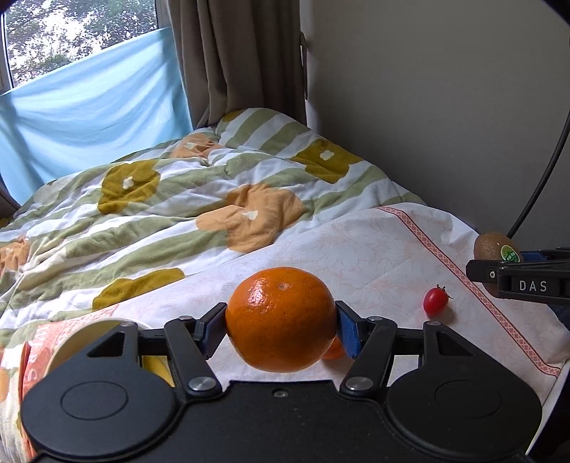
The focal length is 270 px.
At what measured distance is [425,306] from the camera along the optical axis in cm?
27.7

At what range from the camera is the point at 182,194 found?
2.395ft

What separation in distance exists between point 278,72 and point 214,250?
105.2cm

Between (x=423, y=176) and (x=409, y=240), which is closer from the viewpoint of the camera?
(x=409, y=240)

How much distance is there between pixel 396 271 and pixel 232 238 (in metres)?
0.41

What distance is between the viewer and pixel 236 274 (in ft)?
1.11

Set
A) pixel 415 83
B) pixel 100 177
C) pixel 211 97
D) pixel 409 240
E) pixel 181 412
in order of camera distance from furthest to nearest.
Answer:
1. pixel 211 97
2. pixel 100 177
3. pixel 415 83
4. pixel 409 240
5. pixel 181 412

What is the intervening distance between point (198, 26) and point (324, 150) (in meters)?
0.76

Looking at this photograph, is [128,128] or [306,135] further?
[128,128]

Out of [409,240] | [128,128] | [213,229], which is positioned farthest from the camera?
[128,128]

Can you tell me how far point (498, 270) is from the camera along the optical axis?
4.95 inches

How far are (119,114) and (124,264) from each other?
95.2 centimetres

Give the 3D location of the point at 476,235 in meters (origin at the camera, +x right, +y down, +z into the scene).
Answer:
(0.289, -0.017, 0.315)

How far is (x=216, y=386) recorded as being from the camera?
61 millimetres

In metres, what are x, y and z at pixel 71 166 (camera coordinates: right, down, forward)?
(-1.110, -0.430, 1.030)

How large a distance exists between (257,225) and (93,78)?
1166mm

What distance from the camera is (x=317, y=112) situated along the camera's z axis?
1.25 metres

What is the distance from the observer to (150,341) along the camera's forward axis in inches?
3.52

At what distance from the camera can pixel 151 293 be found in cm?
34.1

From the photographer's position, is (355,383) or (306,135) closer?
(355,383)

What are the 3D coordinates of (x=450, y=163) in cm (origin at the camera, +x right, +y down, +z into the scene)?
(56.5, -27.9, 72.2)

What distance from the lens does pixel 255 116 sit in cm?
99.8

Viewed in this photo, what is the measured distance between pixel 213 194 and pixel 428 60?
821mm
